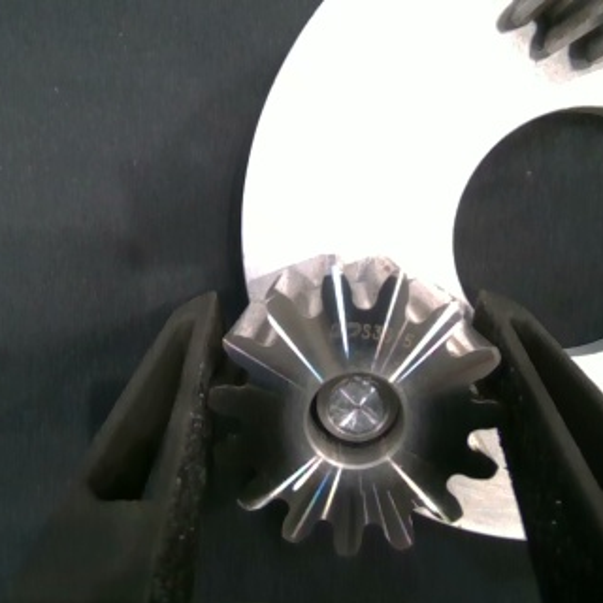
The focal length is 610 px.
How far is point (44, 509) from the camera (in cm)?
14.9
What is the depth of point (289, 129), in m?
0.121
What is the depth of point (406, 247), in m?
0.125
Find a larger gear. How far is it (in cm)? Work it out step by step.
Position in the image: (362, 355)
Edge pixels: (324, 520), (385, 259)
Apparent span = √((385 − 324)² + (520 − 259)²) = 268 px
Real span ≈ 4.6 cm
Distance = focal length × real span ÷ apparent span = 610 × 4.6 ÷ 268 = 10.5 cm
